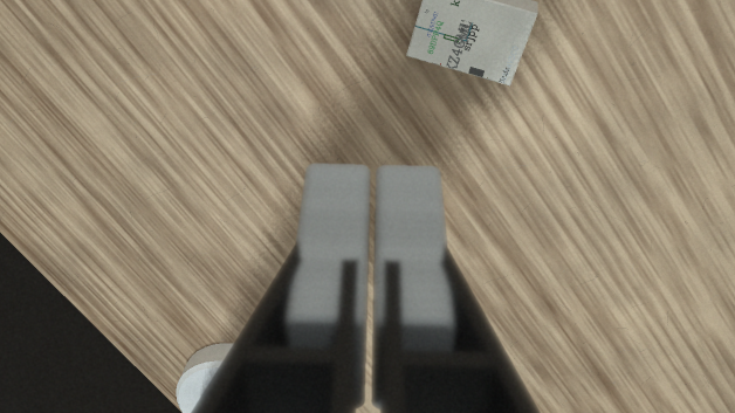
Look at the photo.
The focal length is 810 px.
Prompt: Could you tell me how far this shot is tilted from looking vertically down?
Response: approx. 37 degrees

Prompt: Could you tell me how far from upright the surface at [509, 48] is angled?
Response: approx. 90 degrees

